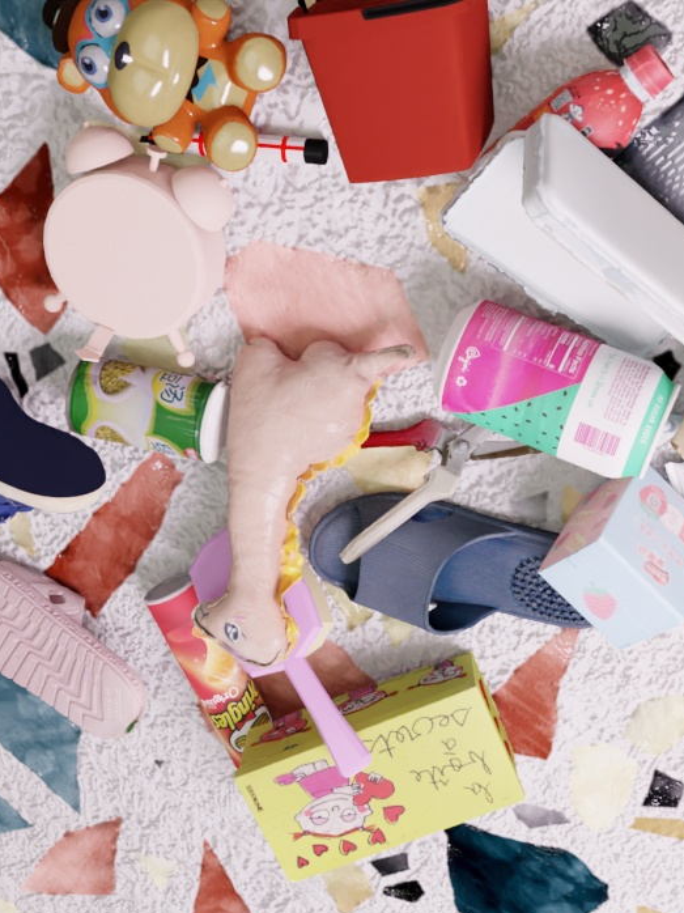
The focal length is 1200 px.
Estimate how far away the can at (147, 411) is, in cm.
96.9
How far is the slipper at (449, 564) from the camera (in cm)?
96.7
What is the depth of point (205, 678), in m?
1.053
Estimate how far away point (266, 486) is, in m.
0.906
